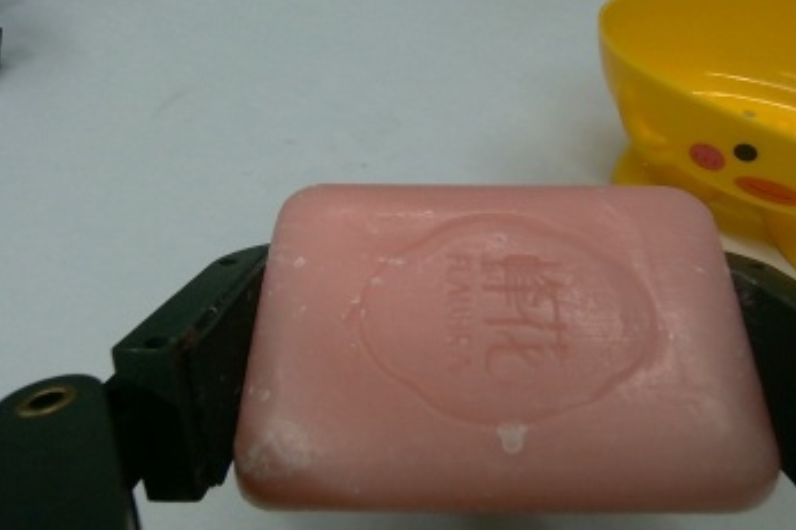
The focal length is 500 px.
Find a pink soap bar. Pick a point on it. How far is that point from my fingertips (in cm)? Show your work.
Where the fingertips would meet: pixel (481, 283), depth ≈ 11.2 cm
Pink soap bar: pixel (501, 363), depth ≈ 7.0 cm
Ahead = object depth − fingertip depth = 7.0 − 11.2 = -4.2 cm
Right of the fingertips ≈ -0.1 cm
Down from the fingertips ≈ 0.9 cm
Distance = √(ahead² + right² + down²) = √((-4.2)² + (-0.1)² + 0.9²) = 4.3 cm
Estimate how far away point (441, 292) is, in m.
0.075
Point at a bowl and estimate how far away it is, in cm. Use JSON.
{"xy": [765, 72], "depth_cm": 16.8}
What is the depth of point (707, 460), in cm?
6.5
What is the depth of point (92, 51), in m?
0.263
